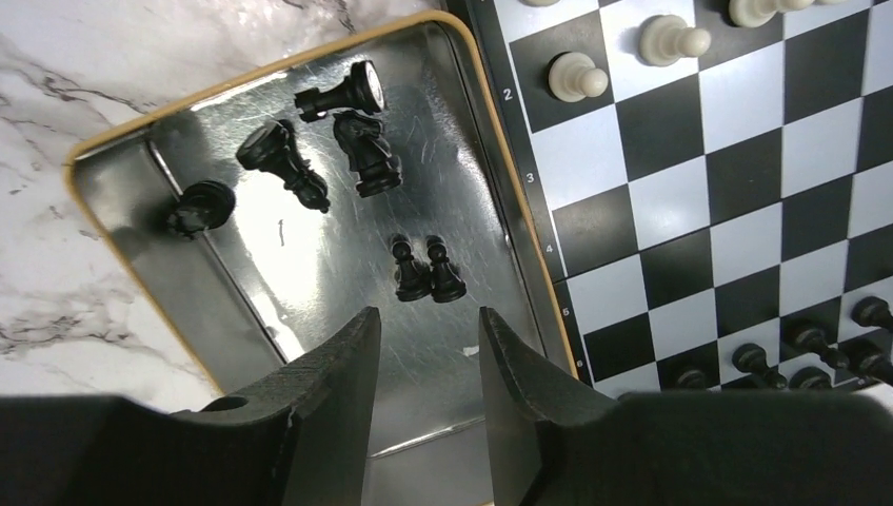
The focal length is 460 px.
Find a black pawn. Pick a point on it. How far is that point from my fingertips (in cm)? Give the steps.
Where the fingertips would meet: pixel (428, 316), depth ≈ 14.9 cm
Black pawn: pixel (451, 290), depth ≈ 19.0 cm
Forward = object depth − fingertip depth = 19.0 − 14.9 = 4.1 cm
Right of the fingertips ≈ 0.7 cm
Down from the fingertips ≈ -0.6 cm
Straight-line distance = √(forward² + right² + down²) = √(4.1² + 0.7² + (-0.6)²) = 4.2 cm
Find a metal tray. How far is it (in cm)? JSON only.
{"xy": [255, 289], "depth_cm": 19.0}
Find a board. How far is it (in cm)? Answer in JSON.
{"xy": [708, 176], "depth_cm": 18.0}
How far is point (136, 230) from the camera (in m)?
0.139
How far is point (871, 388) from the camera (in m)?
0.276
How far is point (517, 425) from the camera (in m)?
0.069
